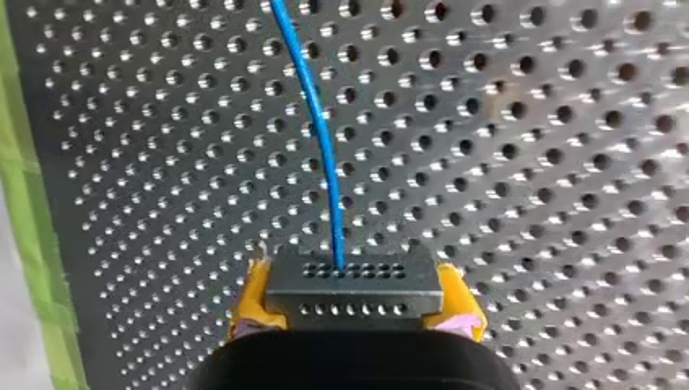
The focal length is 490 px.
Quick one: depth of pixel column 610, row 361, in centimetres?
26.9 centimetres
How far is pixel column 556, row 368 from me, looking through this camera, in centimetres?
28.1 centimetres
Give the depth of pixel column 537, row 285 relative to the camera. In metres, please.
0.262 metres
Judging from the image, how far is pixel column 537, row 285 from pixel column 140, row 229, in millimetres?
254 millimetres
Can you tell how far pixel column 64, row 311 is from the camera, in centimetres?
40.5 centimetres
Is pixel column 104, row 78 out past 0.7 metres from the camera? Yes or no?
no
